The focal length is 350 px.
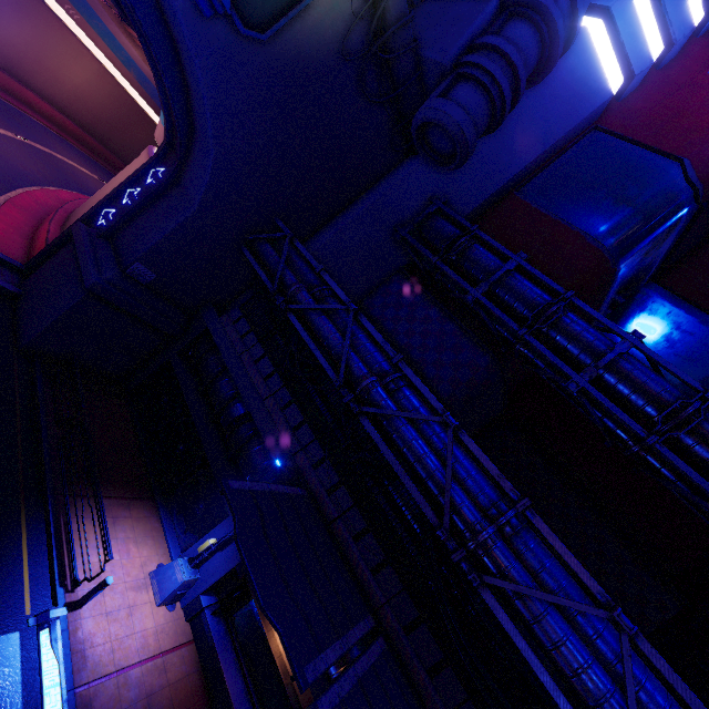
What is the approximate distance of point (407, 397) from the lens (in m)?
11.3

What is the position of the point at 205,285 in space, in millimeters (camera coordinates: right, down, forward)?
(-6797, -3159, 16172)

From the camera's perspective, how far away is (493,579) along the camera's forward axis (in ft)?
25.6

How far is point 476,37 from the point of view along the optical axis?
43.8 ft

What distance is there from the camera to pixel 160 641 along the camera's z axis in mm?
10266

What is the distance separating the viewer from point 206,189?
528 inches

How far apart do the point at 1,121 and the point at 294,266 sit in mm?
28855

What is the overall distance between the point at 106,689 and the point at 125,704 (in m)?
0.61

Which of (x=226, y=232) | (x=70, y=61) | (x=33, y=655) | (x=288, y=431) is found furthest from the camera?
(x=70, y=61)

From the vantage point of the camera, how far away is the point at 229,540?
11.9 metres

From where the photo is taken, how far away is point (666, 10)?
55.8 feet

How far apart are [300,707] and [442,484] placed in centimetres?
718

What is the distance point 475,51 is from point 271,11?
24.7ft

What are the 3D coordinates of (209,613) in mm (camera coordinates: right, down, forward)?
(-4668, 8352, 11445)

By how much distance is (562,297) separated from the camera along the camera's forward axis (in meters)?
13.2

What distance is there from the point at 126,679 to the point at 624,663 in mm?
11329

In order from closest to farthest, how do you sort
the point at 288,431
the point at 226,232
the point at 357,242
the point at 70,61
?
the point at 288,431
the point at 226,232
the point at 357,242
the point at 70,61

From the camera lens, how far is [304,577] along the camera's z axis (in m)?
7.88

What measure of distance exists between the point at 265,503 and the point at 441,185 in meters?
16.0

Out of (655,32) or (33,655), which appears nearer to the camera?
(33,655)

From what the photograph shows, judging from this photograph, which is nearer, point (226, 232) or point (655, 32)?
point (226, 232)

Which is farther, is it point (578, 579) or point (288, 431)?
point (288, 431)

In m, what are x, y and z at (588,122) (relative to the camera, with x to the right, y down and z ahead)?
(11.92, -11.80, 18.03)
